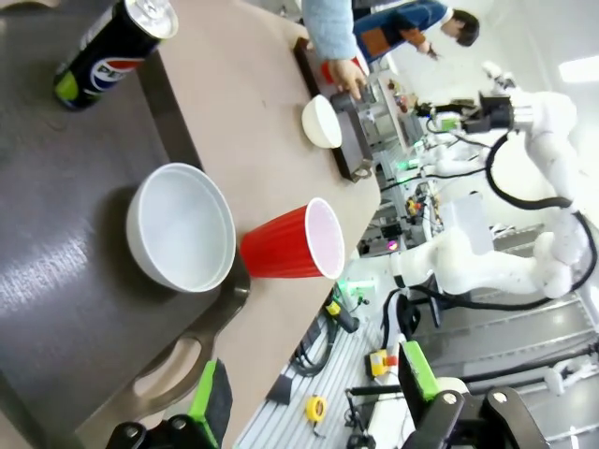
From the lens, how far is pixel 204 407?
0.091 meters

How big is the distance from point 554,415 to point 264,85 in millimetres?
3118

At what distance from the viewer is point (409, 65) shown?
13.786ft

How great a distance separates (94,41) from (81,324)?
8.20 inches

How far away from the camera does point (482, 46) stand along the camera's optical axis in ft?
11.970

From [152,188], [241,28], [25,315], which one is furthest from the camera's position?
[241,28]

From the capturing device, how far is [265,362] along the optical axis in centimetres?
40.7

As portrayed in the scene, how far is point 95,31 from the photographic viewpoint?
0.596ft

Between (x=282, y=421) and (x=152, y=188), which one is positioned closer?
(x=152, y=188)

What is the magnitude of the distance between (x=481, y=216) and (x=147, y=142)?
251.5cm

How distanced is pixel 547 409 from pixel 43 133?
3287 mm

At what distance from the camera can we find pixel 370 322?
1.167 meters

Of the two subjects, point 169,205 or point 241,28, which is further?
point 241,28

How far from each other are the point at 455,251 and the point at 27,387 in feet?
3.048

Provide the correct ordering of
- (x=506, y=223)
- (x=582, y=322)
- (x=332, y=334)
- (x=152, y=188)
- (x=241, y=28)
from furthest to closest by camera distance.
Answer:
(x=506, y=223)
(x=582, y=322)
(x=332, y=334)
(x=241, y=28)
(x=152, y=188)

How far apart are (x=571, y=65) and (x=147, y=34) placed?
3767 mm

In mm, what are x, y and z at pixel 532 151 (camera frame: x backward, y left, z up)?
(-625, -525, 177)

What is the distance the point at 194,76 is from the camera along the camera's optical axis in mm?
400

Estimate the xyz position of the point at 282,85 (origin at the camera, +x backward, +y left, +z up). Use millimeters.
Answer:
(-632, 34, 286)

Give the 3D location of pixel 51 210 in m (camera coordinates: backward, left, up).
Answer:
(-0.209, 0.187, 0.015)

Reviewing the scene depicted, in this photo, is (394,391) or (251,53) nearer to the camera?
(251,53)

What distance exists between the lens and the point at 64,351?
0.635 ft

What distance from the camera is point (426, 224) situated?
2360 mm
